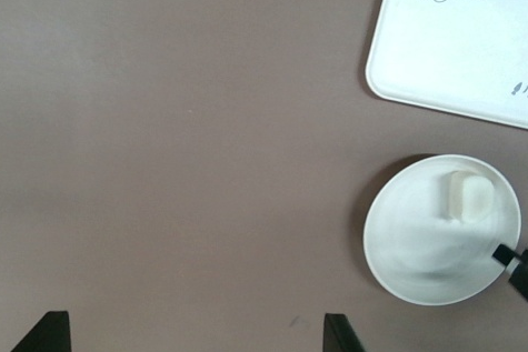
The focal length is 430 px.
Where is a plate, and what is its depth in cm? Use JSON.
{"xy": [428, 257], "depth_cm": 57.2}
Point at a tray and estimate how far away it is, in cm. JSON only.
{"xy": [476, 34], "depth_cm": 51.1}
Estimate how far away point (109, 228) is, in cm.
55.6
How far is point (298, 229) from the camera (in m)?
0.562
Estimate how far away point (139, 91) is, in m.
0.523
